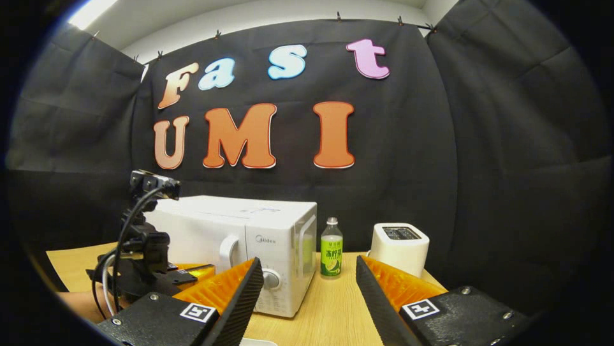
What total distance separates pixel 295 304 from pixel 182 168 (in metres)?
0.81

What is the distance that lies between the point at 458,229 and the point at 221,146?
106.0 centimetres

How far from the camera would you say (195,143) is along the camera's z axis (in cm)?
81.4

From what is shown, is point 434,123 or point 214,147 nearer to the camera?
point 434,123

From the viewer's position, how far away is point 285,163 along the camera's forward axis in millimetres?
763

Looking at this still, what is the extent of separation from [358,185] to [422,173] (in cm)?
26.5

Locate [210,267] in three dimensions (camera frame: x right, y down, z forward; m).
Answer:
(-0.174, 0.195, 0.300)

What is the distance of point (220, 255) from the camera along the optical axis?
10.81 inches

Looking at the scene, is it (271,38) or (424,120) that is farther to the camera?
(271,38)

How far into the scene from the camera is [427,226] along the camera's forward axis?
67.2 cm

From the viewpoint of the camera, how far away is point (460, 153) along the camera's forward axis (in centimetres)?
64.1

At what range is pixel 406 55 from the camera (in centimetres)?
72.4

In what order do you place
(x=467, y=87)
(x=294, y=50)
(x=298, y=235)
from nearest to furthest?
(x=298, y=235)
(x=467, y=87)
(x=294, y=50)

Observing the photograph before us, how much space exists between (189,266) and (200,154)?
65.3cm

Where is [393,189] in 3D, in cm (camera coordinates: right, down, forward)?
(32.2, 7.0, 70.9)

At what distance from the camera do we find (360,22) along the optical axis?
76.8cm

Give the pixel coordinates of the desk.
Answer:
[330, 330]

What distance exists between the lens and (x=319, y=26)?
0.79 metres
